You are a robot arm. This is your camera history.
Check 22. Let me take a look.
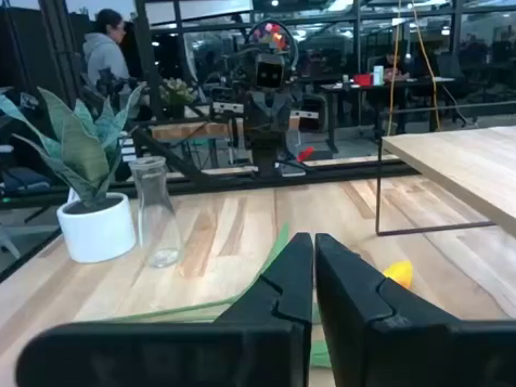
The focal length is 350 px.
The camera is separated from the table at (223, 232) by 0.57 metres.
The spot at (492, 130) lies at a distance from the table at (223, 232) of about 0.41 metres.
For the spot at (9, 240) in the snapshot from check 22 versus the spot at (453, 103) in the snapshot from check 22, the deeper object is the spot at (453, 103) in the snapshot from check 22.
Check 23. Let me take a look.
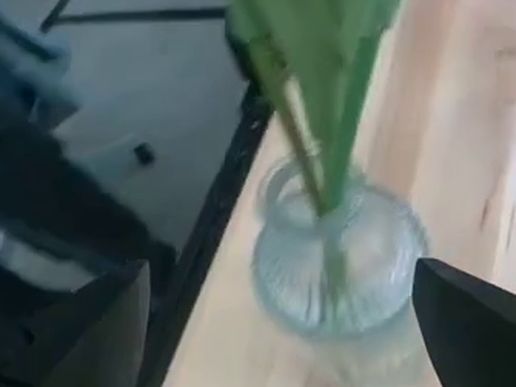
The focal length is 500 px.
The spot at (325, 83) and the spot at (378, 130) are 0.18 metres apart.
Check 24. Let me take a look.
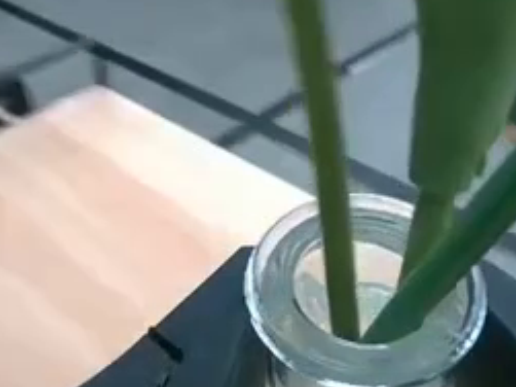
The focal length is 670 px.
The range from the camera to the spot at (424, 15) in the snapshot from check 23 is 0.33 metres.
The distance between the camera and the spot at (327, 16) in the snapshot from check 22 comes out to 4.07 metres.
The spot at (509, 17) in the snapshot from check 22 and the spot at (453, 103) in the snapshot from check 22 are 1.02 metres apart.
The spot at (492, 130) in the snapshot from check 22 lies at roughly 0.44 metres from the camera.
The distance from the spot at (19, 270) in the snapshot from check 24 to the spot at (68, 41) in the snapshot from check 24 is 2.47 metres.
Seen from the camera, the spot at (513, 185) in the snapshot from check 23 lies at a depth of 0.25 metres.
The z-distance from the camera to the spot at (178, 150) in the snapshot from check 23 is 1.50 metres.
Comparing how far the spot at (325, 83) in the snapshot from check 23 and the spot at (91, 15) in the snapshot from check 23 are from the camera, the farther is the spot at (91, 15) in the snapshot from check 23.
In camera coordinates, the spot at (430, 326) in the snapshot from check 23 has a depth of 0.10 metres.
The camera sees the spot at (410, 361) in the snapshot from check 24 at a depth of 0.08 metres.
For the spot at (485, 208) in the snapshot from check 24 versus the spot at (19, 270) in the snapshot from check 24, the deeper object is the spot at (19, 270) in the snapshot from check 24.
